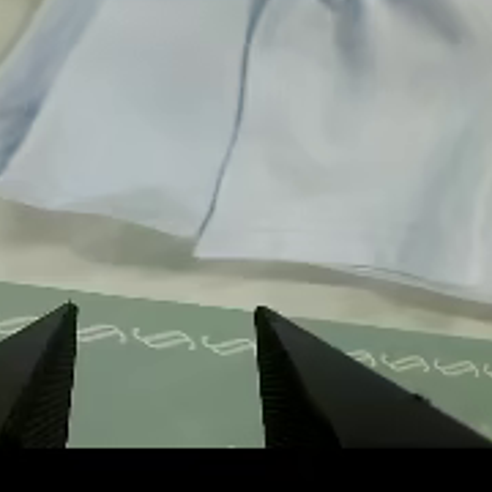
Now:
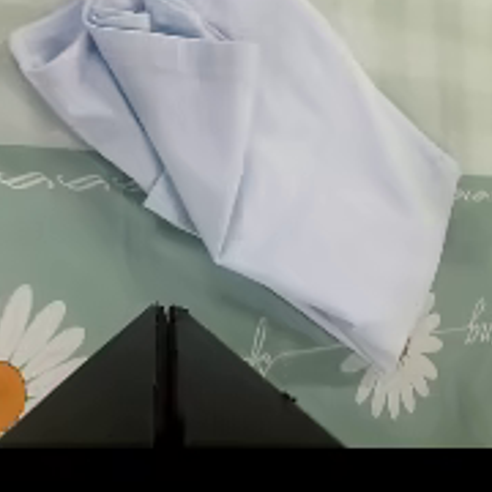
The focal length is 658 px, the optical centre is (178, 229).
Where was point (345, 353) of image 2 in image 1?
out of view
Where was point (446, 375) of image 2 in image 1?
out of view
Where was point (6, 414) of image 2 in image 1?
out of view
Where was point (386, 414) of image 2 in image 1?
out of view
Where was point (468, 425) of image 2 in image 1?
out of view
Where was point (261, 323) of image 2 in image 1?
out of view
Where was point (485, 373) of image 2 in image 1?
out of view
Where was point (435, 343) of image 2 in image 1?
out of view
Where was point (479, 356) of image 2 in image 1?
out of view
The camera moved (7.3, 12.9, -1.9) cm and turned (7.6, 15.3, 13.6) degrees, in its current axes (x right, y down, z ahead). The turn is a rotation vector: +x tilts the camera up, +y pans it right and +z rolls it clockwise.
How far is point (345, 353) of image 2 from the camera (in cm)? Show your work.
In image 1: out of view, so can't triangulate
Depth ≈ 47.2 cm
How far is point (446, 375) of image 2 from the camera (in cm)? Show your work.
In image 1: out of view, so can't triangulate
Depth ≈ 53.3 cm
